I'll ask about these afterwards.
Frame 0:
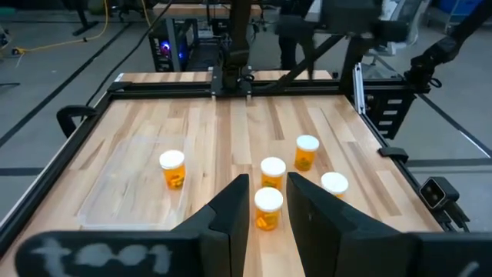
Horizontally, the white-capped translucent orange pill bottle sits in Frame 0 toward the left.
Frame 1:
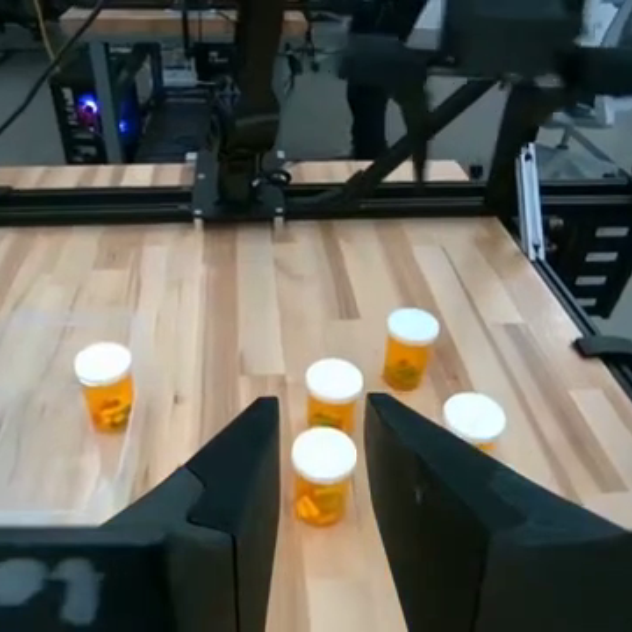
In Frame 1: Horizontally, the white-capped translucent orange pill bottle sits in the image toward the left.
